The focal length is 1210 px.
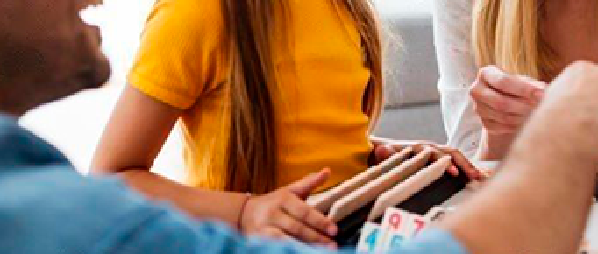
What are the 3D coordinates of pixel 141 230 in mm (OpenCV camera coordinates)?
(-113, 74, 878)

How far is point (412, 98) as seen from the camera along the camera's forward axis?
10.5ft

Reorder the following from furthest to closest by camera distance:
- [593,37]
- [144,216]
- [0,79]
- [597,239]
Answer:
[593,37] → [597,239] → [0,79] → [144,216]

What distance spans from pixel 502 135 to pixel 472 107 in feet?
1.18

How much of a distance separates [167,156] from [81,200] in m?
2.43

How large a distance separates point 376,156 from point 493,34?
477 mm

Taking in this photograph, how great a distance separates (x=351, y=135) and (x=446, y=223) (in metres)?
0.95

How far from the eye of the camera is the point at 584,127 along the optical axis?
104cm

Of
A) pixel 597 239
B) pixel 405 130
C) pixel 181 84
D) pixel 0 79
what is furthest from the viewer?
pixel 405 130

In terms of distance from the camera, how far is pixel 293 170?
1.86 m

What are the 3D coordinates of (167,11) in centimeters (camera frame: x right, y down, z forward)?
(-19, -17, 175)

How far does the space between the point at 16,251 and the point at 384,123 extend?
7.75 ft

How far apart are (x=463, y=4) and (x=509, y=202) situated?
1450 mm

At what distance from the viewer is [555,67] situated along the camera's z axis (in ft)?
7.38

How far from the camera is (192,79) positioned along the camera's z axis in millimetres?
1740

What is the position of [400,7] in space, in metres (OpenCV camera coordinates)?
(0.28, -0.33, 3.34)

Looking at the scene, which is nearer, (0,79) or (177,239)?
(177,239)

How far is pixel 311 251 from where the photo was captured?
953 mm

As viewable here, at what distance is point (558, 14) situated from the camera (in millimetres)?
2302

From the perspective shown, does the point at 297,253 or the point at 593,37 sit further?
the point at 593,37

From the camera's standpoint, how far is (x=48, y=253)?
2.78ft

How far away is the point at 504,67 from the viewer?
2.25 meters

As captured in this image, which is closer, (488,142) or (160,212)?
(160,212)
